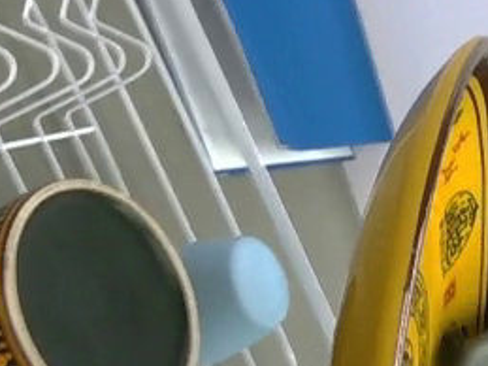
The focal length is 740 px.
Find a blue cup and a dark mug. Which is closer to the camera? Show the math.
Blue cup: pixel (234, 272), depth ≈ 38.5 cm
Dark mug: pixel (38, 329), depth ≈ 25.3 cm
Depths: 25.3 < 38.5
Closer: dark mug
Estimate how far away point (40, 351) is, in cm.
25.0
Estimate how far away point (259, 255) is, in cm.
40.4
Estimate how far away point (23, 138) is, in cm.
45.0
